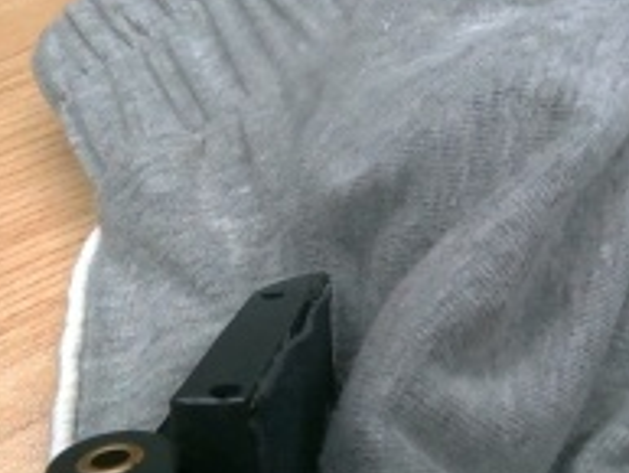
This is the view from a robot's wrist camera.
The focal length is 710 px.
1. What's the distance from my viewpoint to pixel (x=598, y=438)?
Around 78 mm.
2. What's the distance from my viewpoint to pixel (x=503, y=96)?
Around 84 mm.
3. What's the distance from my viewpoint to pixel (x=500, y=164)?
Around 83 mm.
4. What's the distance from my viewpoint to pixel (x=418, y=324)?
Around 75 mm.
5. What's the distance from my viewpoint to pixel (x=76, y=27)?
Around 150 mm.
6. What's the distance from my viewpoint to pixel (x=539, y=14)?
Around 97 mm.
